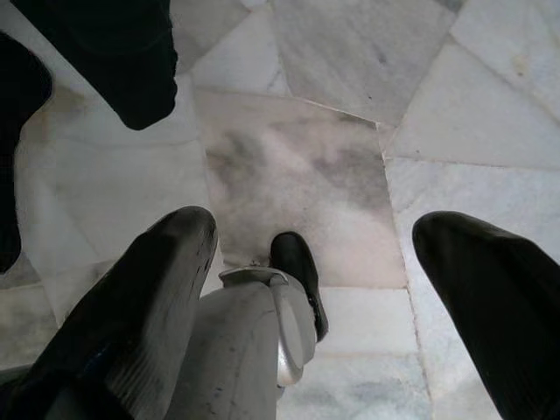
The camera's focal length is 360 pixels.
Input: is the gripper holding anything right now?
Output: No, there's nothing gripped between the two dark fingers.
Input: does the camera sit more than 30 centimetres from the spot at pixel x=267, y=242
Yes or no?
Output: yes
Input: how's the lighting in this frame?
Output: Dim, with dark foreground areas.
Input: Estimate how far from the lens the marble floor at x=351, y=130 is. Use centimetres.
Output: Its depth is about 62.7 centimetres.
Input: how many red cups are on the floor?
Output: There are no red cups in view.
